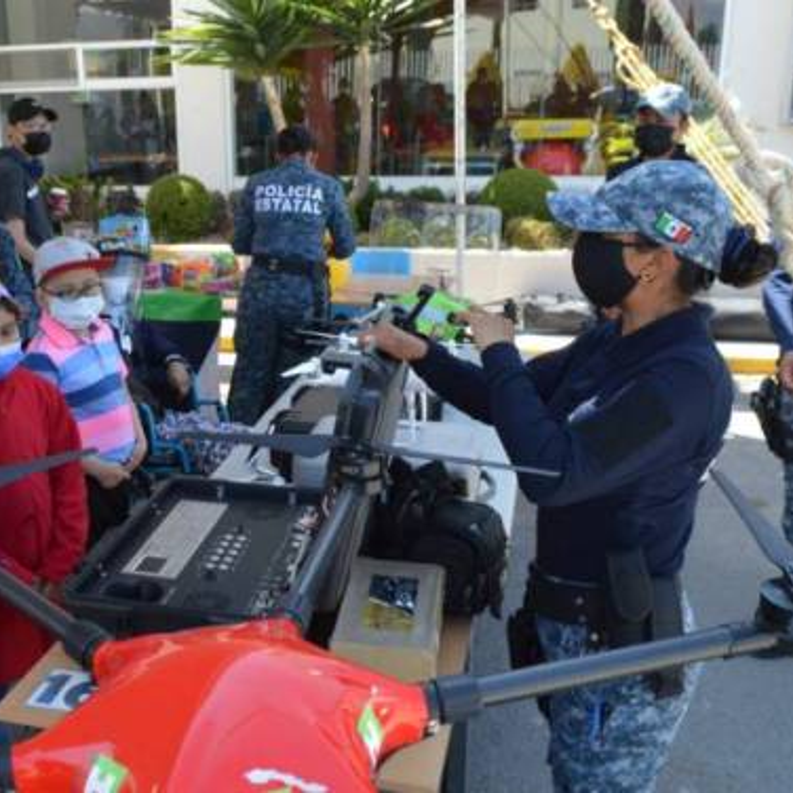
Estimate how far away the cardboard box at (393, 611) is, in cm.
226.4
